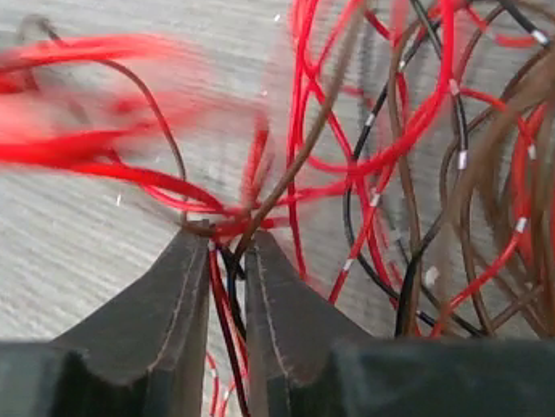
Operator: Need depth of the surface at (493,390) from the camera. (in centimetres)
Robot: The surface at (493,390) sits about 3.5 cm away.
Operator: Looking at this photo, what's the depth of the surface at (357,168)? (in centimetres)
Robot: That's 18.5 cm.
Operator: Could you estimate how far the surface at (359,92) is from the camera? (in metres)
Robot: The camera is 0.188 m from the surface at (359,92).
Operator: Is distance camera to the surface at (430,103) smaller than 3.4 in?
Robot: no
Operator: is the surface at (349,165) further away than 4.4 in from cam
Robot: yes
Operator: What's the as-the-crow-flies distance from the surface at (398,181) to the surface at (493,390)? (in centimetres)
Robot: They're about 14.8 cm apart.
